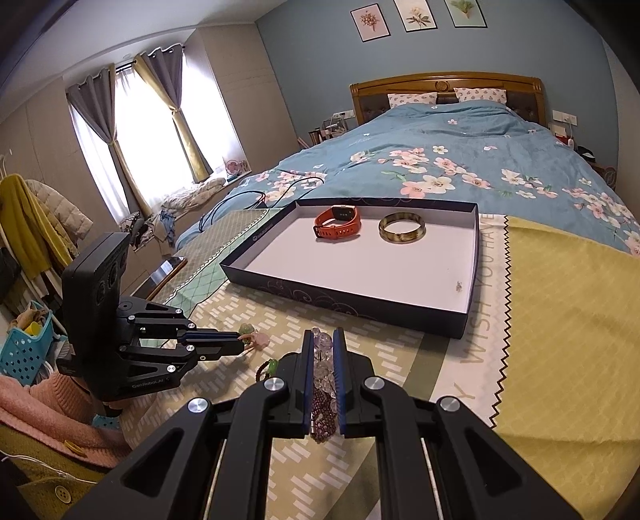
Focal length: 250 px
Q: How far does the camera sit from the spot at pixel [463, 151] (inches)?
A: 29.1 inches
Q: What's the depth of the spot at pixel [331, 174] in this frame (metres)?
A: 0.940 metres
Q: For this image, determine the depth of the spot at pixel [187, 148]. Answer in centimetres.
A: 203.8 centimetres
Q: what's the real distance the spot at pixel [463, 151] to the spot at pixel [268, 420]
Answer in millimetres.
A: 1025 millimetres
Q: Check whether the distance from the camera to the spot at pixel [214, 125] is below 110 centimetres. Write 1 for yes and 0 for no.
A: 0
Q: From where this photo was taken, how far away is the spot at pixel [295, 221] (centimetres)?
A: 41.8 centimetres
